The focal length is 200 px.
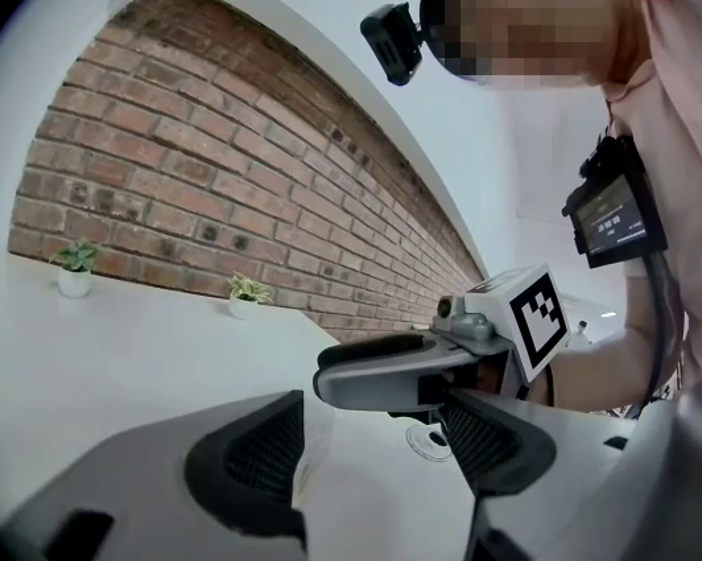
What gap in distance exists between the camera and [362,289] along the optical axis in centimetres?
80.5

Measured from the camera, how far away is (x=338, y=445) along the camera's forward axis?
17.2 centimetres

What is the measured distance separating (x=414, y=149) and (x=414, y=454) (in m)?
0.839

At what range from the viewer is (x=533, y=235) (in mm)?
2337

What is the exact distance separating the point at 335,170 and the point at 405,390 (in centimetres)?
64.7

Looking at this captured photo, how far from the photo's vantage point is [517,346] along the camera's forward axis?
0.094 meters

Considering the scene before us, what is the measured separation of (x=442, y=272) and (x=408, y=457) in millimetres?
1314

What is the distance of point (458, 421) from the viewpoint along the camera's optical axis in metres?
0.067

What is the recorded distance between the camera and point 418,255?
3.401ft

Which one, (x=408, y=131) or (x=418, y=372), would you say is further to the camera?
(x=408, y=131)

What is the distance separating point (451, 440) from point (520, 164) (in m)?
3.315

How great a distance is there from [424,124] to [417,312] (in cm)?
99.0

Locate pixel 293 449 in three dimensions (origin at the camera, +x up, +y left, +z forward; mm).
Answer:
(-73, 27, 69)

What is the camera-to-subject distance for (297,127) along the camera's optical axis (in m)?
0.477

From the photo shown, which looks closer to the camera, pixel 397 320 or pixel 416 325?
pixel 397 320

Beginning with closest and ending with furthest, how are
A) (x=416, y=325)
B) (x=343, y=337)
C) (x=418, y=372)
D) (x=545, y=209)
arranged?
(x=418, y=372)
(x=343, y=337)
(x=416, y=325)
(x=545, y=209)

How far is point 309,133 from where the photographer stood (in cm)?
50.4

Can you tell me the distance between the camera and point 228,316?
383 millimetres

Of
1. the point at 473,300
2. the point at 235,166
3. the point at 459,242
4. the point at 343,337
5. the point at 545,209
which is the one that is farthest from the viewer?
the point at 545,209

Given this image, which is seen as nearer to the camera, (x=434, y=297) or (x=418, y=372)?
(x=418, y=372)

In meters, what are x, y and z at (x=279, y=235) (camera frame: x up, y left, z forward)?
(0.123, 0.198, 0.534)

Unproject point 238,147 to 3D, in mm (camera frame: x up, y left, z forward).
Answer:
(318, 274, 403)

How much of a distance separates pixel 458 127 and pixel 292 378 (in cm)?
114.0
